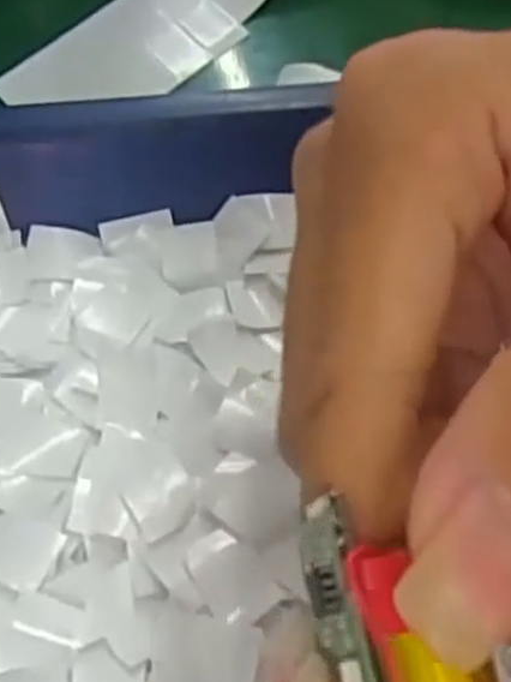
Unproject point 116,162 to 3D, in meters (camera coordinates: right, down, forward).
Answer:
(-0.037, -0.048, 0.235)

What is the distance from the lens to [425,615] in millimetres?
101

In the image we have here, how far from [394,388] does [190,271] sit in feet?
0.431

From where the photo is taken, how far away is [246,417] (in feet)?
0.723

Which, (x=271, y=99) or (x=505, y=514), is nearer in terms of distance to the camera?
(x=505, y=514)

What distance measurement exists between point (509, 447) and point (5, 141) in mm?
168

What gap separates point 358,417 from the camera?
0.118m

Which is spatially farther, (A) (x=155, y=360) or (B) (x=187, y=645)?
(A) (x=155, y=360)

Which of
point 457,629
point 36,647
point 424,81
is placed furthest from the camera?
point 36,647

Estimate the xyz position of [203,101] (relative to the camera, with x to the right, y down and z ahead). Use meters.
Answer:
(-0.014, -0.063, 0.231)

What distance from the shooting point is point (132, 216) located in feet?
0.802

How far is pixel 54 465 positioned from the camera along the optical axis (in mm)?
220

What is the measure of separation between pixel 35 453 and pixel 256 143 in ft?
0.317

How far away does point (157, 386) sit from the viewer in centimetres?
22.8

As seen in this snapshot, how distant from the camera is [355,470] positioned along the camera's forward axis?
0.384 feet

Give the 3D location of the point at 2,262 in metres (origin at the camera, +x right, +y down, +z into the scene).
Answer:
(-0.068, -0.021, 0.240)

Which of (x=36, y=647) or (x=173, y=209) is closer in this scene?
(x=36, y=647)

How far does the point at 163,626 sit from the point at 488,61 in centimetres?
13.8

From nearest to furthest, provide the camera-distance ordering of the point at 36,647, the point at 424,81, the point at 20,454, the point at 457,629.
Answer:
the point at 457,629, the point at 424,81, the point at 36,647, the point at 20,454

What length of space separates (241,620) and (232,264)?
87 millimetres

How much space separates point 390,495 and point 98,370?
12.7cm

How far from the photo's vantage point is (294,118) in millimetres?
234

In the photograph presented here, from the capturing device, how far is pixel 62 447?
0.732 ft
